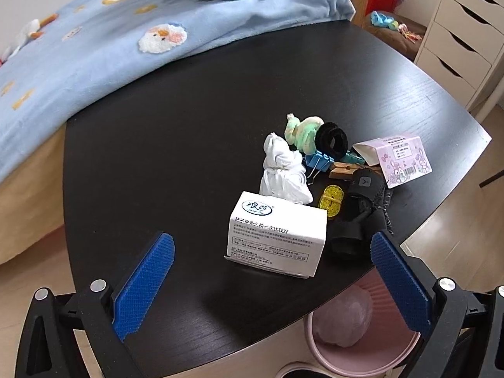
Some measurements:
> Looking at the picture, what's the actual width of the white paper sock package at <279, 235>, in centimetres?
Around 6 cm.
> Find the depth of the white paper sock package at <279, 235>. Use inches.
Around 6 in.
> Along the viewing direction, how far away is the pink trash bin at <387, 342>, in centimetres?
Around 33 cm.
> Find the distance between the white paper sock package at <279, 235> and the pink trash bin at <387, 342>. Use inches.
Around 16 in.
